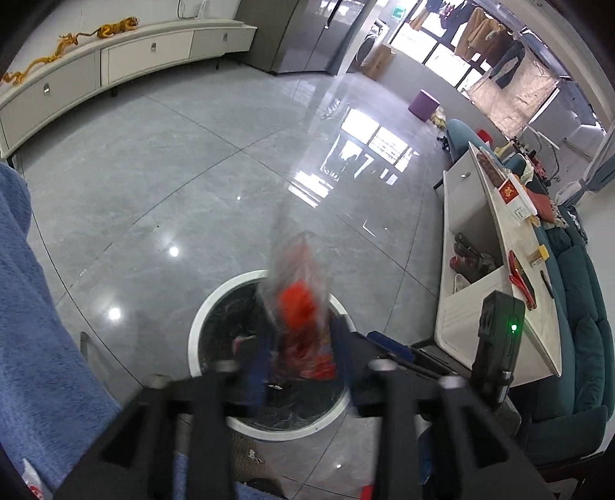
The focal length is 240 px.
Question: depth check: the point at (315,100) beyond the point at (170,123)? Return a boolean.
Answer: True

Question: How long would a straight line from the point at (413,69) to the point at (283,104) be? Report lengths in cm.
Answer: About 274.6 centimeters

Question: Work out how far the point at (283,104) is from the camera's viewpoint. Report lengths in cm.
Answer: About 119.2 centimeters

Question: How far from the camera would you say the point at (429,258) is? Report lengths in cm.
Answer: About 96.2 centimeters

